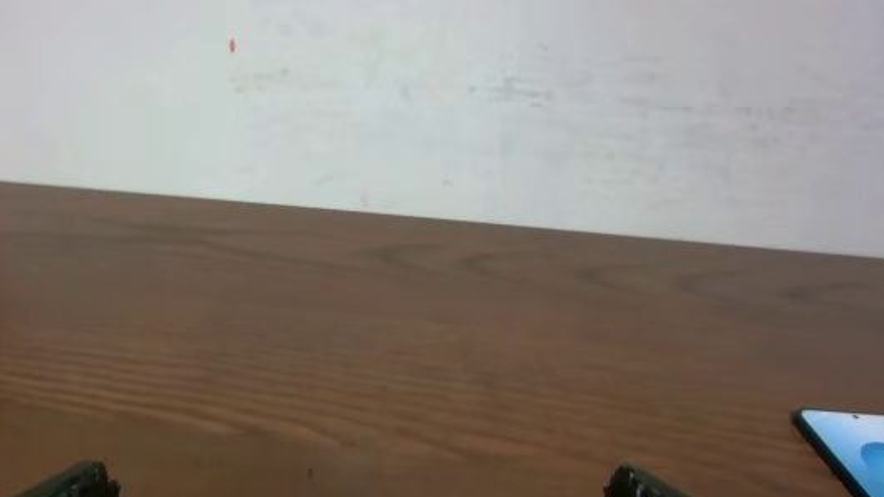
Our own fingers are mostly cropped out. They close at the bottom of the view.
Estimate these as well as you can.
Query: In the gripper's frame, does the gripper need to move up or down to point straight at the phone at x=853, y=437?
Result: Down
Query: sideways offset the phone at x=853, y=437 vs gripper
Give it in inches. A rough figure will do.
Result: Right by 12 inches
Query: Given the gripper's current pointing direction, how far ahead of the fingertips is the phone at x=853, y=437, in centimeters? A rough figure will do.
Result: 20 centimeters
